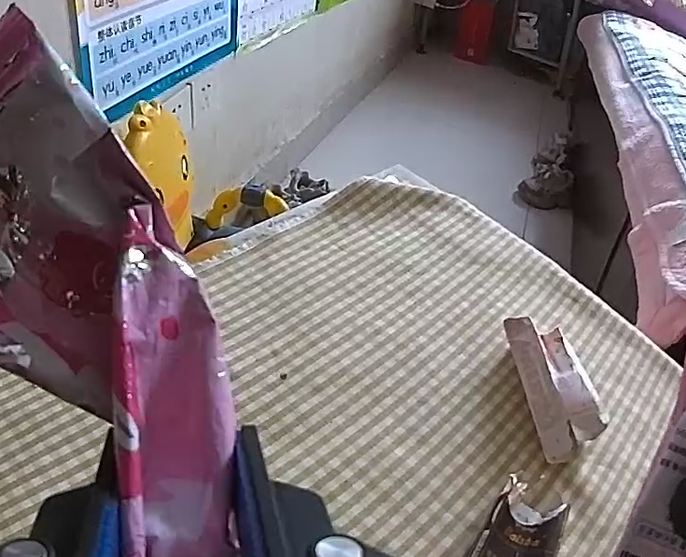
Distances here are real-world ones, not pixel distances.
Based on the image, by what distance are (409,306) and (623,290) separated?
20.74 inches

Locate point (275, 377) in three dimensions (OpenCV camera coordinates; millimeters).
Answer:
(-43, 64, 368)

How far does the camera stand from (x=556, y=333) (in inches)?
16.07

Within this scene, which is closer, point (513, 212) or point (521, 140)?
point (513, 212)

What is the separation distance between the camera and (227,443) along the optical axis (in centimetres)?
10.7

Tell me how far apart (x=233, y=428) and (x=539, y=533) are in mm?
253

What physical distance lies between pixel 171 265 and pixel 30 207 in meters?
0.033

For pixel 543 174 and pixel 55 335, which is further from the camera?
pixel 543 174

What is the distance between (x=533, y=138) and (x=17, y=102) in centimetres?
197.2

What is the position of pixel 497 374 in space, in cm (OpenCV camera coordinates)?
(11.4, 6.7, 40.5)

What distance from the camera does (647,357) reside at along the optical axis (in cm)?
45.1

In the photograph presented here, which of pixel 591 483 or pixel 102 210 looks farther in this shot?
pixel 591 483

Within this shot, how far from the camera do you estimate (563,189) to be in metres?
1.488

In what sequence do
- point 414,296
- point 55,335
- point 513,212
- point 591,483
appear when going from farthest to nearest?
point 513,212 > point 414,296 > point 591,483 > point 55,335

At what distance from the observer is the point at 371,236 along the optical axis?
499mm

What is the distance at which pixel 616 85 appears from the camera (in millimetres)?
1225

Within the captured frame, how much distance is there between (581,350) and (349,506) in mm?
244

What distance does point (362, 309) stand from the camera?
432 millimetres

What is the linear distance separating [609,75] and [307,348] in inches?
51.38

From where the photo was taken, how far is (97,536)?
0.076 m

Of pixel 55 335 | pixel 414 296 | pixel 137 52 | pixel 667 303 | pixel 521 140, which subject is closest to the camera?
pixel 55 335

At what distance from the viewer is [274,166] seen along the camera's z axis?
1323 millimetres

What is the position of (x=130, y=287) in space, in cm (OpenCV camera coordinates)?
(-4.1, 0.2, 10.5)
